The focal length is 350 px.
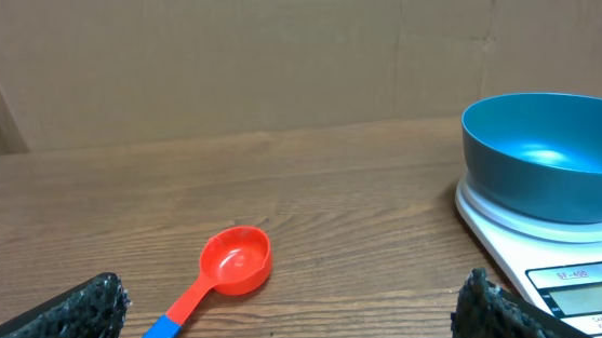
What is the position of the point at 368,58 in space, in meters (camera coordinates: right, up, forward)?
(0.106, 0.175, 0.559)

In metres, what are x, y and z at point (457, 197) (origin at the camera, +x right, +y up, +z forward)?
(0.165, -0.030, 0.370)

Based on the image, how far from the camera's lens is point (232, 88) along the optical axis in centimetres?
56.6

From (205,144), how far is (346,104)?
0.799ft

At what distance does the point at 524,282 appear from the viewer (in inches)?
10.55

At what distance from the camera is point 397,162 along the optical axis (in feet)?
1.578

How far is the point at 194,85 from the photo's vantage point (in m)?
0.561

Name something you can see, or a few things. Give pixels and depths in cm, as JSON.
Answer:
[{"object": "blue bowl", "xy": [552, 151], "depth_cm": 37.6}, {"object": "white scale", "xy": [575, 282], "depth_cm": 26.5}, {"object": "brown cardboard wall", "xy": [219, 49], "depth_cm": 53.7}]

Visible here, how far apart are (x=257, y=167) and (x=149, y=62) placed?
242 mm

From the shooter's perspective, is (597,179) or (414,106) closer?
(597,179)

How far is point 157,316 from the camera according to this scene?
28.9 centimetres

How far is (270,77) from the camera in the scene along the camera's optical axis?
1.846 ft

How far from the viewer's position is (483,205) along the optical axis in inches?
12.93

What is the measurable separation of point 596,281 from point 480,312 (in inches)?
10.13

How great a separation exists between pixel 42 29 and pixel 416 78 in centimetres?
57.7

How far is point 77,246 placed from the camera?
374mm

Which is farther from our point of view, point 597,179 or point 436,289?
point 436,289

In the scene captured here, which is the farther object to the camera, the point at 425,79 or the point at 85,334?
the point at 425,79
